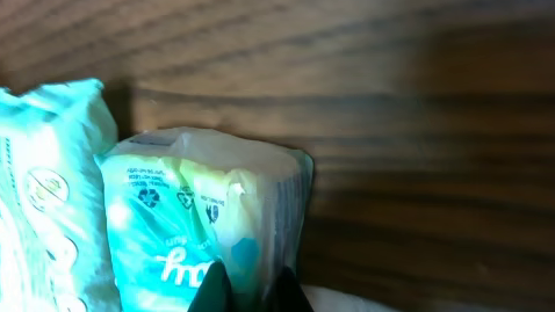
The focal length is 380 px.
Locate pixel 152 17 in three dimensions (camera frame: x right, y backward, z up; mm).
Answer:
(-35, -104, 39)

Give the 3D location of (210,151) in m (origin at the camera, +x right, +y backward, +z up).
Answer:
(-0.016, -0.091, 0.001)

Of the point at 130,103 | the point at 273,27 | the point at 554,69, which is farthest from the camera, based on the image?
the point at 130,103

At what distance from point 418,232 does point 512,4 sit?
0.050 metres

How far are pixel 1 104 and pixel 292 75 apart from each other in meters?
0.084

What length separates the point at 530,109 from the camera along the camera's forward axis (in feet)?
0.235

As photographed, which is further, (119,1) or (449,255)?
(119,1)

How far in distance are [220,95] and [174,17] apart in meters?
0.025

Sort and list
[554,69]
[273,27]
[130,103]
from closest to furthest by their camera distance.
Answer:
1. [554,69]
2. [273,27]
3. [130,103]

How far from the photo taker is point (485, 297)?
0.276ft

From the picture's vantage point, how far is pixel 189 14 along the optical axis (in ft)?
0.322

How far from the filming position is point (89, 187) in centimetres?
10.5

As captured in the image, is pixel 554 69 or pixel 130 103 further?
pixel 130 103

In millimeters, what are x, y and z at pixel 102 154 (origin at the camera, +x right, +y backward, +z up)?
(-46, -97, 0)

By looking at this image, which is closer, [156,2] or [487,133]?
[487,133]

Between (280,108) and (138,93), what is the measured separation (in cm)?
4.8

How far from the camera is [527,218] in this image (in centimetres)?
7.6

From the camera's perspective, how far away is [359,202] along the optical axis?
91 millimetres

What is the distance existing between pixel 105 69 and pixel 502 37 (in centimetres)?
10.7

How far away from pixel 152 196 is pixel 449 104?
68mm

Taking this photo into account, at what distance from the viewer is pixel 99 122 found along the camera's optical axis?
10.3 cm

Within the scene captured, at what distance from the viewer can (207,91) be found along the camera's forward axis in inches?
4.01

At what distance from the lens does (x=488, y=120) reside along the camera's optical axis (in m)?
0.075
